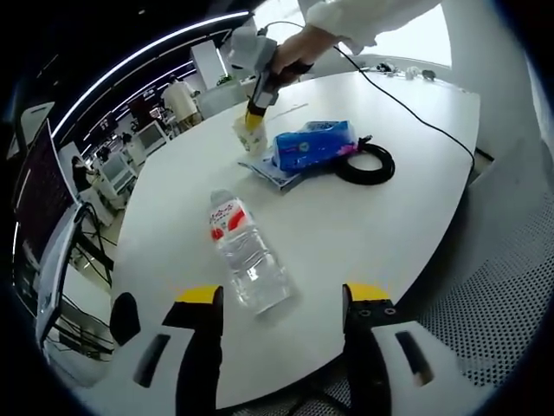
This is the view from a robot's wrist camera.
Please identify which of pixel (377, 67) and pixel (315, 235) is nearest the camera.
pixel (315, 235)

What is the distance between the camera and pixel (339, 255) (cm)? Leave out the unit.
18.2

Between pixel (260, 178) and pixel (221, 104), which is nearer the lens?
pixel (260, 178)

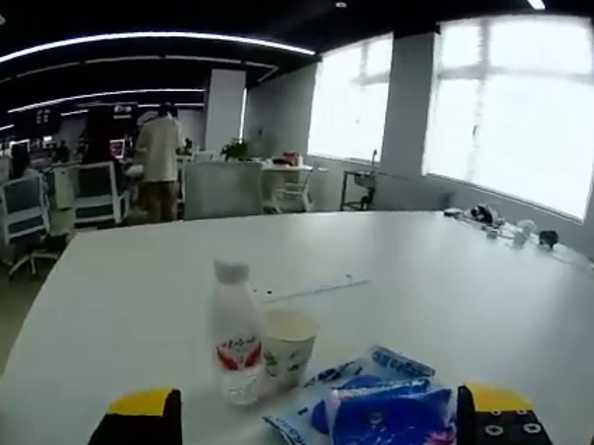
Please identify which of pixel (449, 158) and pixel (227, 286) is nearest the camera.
pixel (227, 286)

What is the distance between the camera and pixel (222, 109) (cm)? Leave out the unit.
549.6

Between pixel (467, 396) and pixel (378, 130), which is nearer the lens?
pixel (467, 396)

